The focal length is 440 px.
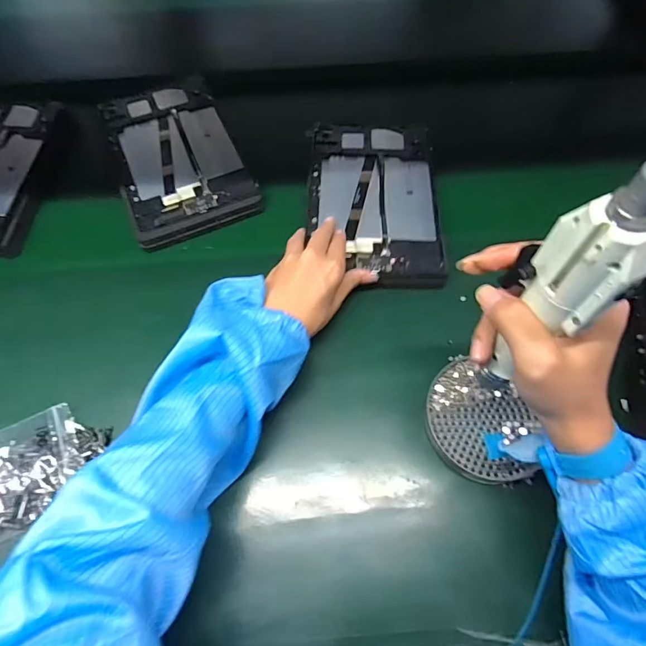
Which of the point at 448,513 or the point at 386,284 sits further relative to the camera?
the point at 386,284

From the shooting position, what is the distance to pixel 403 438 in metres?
0.410

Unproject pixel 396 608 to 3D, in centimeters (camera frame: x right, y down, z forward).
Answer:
(6.0, 23.0, 35.3)

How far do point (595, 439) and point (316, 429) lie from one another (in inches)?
9.05

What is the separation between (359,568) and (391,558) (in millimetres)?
29

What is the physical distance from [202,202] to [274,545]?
37.8 cm

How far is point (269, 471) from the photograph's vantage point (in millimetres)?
401

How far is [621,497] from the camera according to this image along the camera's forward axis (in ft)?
0.874

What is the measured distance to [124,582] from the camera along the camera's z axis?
255 millimetres

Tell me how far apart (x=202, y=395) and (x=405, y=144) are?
0.424 m

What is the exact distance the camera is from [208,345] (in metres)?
0.337

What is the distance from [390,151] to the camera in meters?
0.553

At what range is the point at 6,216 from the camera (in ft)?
1.712

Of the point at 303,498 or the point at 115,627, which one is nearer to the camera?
the point at 115,627

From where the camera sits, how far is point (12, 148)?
0.567 metres

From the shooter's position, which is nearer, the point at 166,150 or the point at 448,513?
the point at 448,513

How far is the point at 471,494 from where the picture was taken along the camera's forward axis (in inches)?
15.38

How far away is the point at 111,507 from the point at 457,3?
49.35 inches

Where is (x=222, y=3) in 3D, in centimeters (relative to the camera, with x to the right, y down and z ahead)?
(-27.8, -88.2, 120.9)

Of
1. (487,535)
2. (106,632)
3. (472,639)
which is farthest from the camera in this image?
(487,535)

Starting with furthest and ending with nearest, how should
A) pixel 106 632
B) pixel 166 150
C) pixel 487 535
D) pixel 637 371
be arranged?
pixel 166 150
pixel 637 371
pixel 487 535
pixel 106 632

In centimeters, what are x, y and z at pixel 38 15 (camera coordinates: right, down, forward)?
(-77.7, -84.1, 119.8)

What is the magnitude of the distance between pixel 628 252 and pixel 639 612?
254mm
